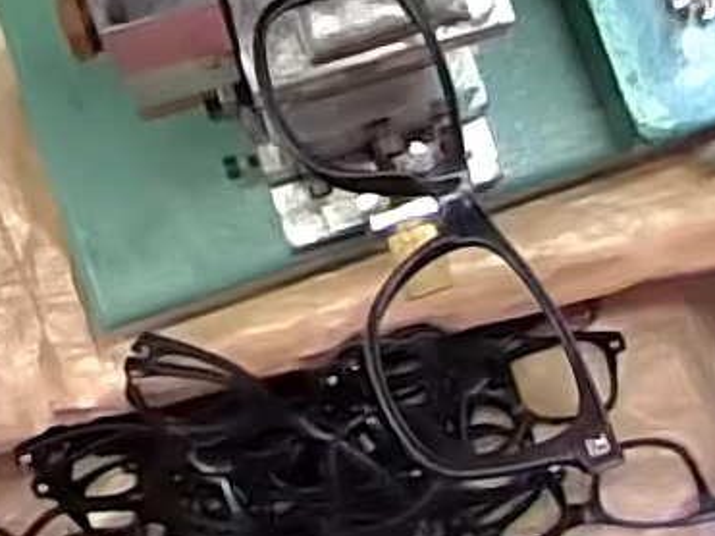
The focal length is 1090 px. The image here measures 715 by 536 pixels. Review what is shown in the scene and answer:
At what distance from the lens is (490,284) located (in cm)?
44.9

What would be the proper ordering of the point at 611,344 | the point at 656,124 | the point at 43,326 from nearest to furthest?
1. the point at 656,124
2. the point at 43,326
3. the point at 611,344

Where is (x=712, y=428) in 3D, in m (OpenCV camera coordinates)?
(0.183, 0.083, 0.557)

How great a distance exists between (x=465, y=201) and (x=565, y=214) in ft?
0.624

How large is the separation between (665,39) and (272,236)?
0.162 m

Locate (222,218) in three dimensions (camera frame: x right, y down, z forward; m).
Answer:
(-0.049, -0.018, 0.405)

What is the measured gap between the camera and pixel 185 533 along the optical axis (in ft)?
1.626

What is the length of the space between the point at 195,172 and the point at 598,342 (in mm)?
231

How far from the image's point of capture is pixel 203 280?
0.405 metres

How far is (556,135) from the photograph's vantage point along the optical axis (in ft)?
1.372

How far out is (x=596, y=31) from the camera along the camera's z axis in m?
0.391

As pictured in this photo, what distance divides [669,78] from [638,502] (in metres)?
0.236

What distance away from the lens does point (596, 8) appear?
391mm

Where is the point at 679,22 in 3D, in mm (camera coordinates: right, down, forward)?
(121, -92, 402)

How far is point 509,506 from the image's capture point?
1.724ft

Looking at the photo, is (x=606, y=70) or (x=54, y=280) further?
(x=54, y=280)

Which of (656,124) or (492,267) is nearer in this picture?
(656,124)

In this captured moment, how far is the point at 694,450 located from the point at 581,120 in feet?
0.692

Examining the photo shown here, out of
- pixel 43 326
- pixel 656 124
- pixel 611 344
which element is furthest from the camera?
pixel 611 344

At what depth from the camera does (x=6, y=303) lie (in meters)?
0.437

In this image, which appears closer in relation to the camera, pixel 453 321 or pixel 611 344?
pixel 453 321

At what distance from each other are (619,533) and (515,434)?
0.073 meters

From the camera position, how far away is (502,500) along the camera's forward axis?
525 millimetres
